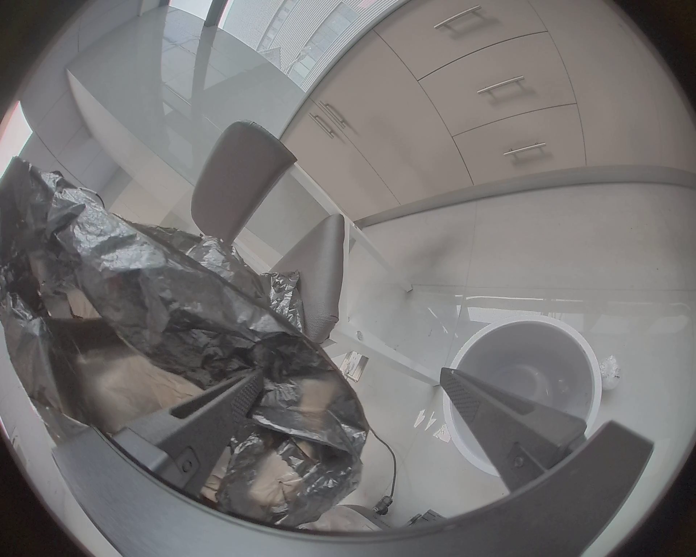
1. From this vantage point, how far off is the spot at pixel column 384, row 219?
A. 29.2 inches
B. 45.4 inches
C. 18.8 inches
B
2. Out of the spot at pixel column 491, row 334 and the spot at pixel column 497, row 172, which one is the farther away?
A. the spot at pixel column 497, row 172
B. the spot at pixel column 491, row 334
A
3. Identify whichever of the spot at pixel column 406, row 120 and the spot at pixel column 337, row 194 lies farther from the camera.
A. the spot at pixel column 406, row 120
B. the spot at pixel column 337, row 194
B
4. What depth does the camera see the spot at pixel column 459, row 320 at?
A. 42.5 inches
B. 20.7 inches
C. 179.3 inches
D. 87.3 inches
B
